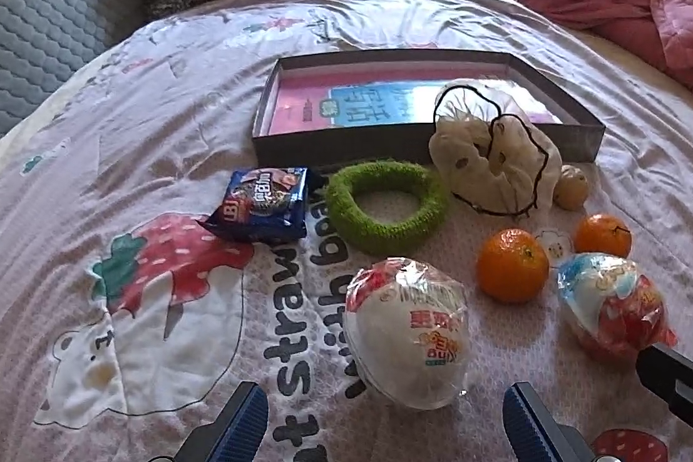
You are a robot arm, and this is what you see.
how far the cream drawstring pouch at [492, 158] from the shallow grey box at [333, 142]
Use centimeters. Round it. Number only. 12
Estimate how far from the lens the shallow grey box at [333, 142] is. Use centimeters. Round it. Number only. 27
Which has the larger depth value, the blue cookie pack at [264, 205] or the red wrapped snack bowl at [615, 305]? blue cookie pack
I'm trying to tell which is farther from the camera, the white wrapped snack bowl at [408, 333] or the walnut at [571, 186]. walnut
